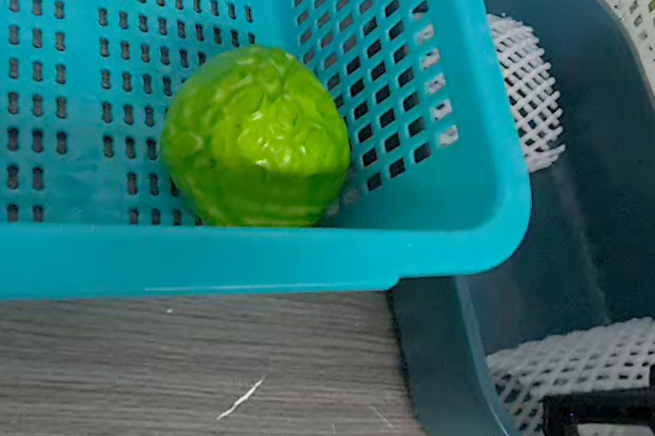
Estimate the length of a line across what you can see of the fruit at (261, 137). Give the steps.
Real span ≈ 7.0 cm
Edge pixels: (163, 137), (348, 137)
Apparent span = 348 − 163 = 185 px
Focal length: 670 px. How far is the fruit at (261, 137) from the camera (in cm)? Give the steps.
Depth = focal length × real span ÷ apparent span = 670 × 7.0 ÷ 185 = 25.4 cm
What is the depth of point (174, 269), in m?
0.16
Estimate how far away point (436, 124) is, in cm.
25.5
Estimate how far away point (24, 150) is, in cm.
26.2
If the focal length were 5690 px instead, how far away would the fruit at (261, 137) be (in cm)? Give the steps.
Depth = focal length × real span ÷ apparent span = 5690 × 7.0 ÷ 185 = 215.3 cm
